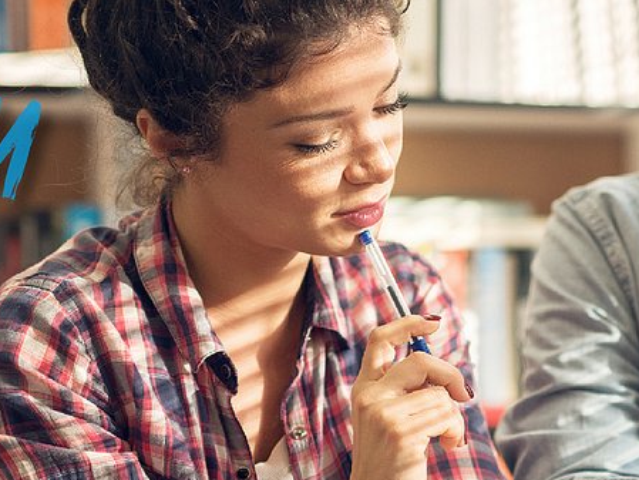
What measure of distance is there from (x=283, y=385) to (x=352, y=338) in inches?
2.5

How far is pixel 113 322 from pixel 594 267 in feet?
1.40

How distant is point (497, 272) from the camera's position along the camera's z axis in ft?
7.67

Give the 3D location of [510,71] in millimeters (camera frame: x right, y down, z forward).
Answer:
(263, -232, 2303)

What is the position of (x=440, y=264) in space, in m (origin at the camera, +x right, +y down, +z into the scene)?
(0.17, 0.03, 2.32)

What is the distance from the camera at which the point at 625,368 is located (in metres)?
1.37

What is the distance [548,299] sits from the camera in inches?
55.5

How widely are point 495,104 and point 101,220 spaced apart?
21.8 inches

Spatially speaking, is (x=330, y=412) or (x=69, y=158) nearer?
(x=330, y=412)

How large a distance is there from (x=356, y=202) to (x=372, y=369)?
0.12 meters

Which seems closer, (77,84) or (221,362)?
(221,362)

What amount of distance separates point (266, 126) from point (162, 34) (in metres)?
0.10

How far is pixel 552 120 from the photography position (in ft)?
7.96

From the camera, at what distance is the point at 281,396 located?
1.28m

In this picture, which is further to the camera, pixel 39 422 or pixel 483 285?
pixel 483 285

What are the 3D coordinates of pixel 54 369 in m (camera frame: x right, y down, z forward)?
(-0.18, 0.09, 1.15)

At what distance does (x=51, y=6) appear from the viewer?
2.27 metres

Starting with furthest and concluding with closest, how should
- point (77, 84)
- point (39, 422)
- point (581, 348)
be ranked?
point (77, 84), point (581, 348), point (39, 422)

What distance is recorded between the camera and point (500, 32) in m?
2.30

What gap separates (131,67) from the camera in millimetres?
1206

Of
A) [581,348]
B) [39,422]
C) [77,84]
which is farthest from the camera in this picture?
[77,84]

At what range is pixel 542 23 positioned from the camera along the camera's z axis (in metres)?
2.30

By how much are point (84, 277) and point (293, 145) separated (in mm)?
186
